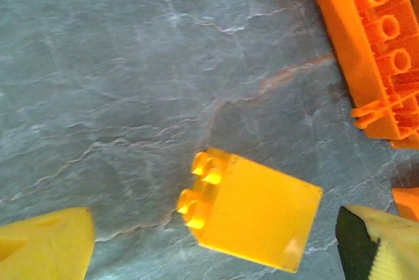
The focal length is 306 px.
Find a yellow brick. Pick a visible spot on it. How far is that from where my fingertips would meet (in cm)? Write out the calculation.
Where the fingertips would meet: pixel (212, 222), depth: about 9.4 cm
Yellow brick: pixel (251, 212), depth: about 10.4 cm
Forward = object depth - fingertip depth = 10.4 - 9.4 = 1.0 cm
Right of the fingertips: about 1.3 cm
Down from the fingertips: about 0.0 cm
Distance = sqrt(forward^2 + right^2 + down^2) = sqrt(1.0^2 + 1.3^2 + 0.0^2) = 1.6 cm
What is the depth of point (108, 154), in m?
0.122
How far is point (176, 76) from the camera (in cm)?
13.1
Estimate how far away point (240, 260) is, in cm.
13.5
